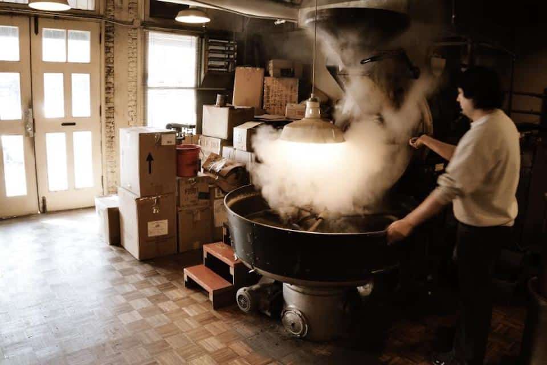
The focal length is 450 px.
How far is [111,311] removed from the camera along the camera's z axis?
3.30 m

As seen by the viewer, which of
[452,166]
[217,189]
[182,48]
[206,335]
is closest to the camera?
[452,166]

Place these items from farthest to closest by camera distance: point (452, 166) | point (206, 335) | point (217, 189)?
point (217, 189) → point (206, 335) → point (452, 166)

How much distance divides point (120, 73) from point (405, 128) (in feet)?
13.4

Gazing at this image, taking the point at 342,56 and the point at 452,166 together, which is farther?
the point at 342,56

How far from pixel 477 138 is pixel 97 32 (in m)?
5.00

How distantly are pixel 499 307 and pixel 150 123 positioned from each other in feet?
16.2

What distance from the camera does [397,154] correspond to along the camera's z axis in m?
3.39

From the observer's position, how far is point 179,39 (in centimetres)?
646

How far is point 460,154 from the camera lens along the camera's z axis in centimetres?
234

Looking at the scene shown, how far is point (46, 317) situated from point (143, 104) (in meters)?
3.67

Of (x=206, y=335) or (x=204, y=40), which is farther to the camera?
(x=204, y=40)

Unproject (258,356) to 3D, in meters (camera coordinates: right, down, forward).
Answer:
(-0.09, 1.08, 2.80)

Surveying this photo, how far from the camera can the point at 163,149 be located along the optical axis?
14.0 ft

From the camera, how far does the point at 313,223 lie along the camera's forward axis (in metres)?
3.09

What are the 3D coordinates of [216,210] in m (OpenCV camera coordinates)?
(-0.60, 0.29, 4.67)

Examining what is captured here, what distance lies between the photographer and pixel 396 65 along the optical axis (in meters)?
3.30

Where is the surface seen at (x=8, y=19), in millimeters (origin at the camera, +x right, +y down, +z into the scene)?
(-2987, -1842, 5066)

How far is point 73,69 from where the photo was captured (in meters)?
5.60

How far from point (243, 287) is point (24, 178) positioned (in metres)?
3.63

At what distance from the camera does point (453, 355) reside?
265cm

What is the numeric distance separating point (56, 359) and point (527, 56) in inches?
177
